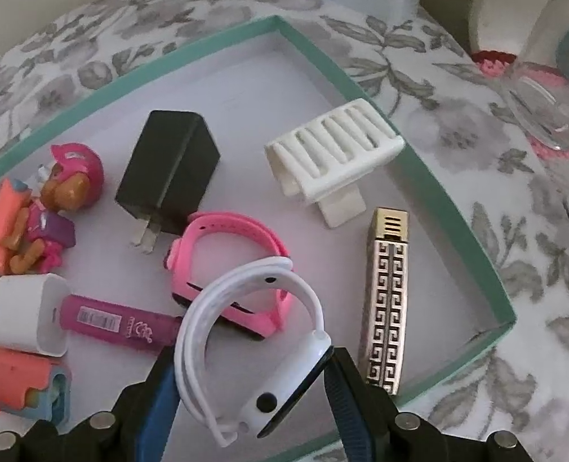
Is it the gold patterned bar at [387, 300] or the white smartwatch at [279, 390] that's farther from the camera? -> The gold patterned bar, by depth.
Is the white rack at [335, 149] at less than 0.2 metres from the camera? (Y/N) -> Y
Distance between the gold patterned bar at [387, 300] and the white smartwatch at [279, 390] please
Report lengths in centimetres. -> My estimate is 6.6 centimetres.
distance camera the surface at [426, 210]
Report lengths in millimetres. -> 164 millimetres, roughly.
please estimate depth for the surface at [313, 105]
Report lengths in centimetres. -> Close to 20.6 centimetres.
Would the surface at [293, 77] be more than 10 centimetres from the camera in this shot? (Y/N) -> Y
